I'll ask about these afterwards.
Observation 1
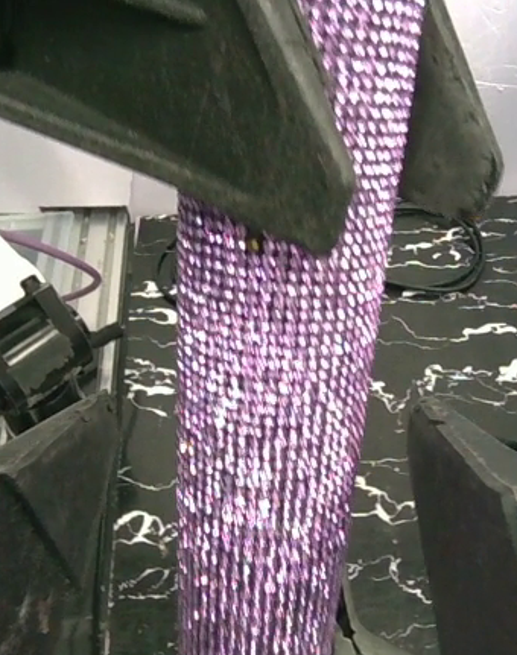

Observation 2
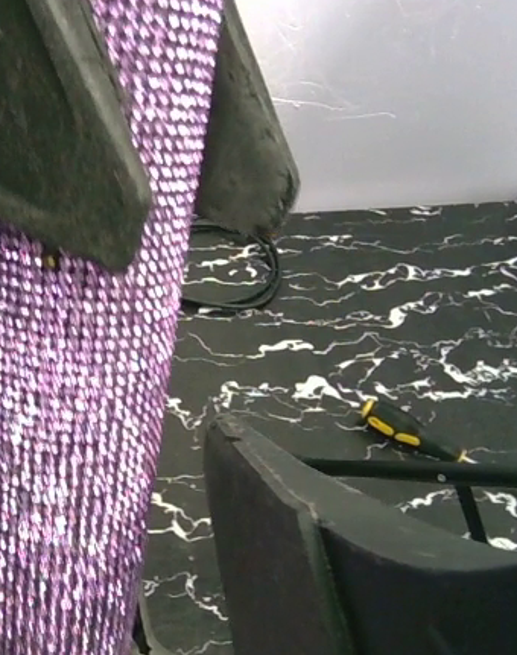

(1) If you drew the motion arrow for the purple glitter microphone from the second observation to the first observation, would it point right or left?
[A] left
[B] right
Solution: [B]
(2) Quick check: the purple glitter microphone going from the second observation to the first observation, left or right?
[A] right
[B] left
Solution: [A]
